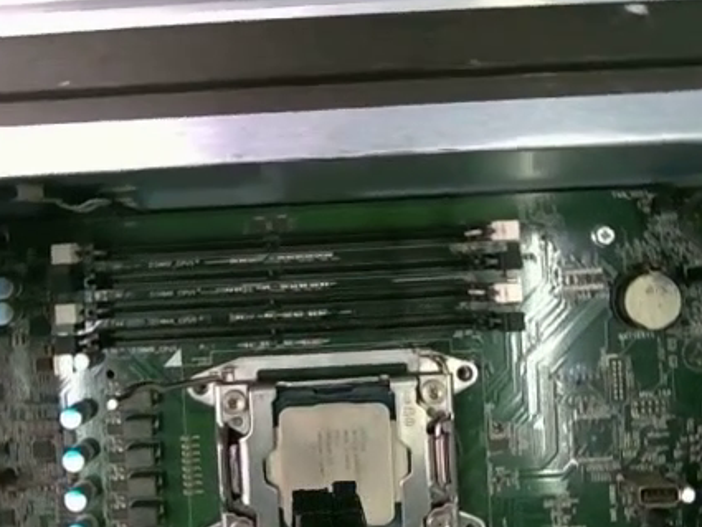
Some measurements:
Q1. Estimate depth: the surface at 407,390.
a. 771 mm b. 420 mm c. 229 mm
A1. c

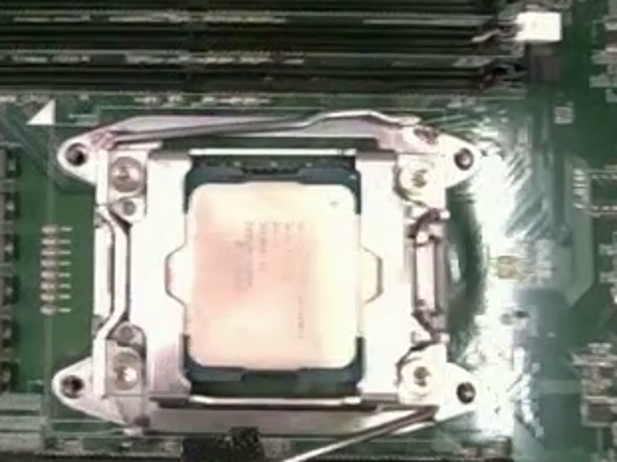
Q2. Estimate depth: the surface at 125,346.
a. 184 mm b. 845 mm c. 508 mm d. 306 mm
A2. a

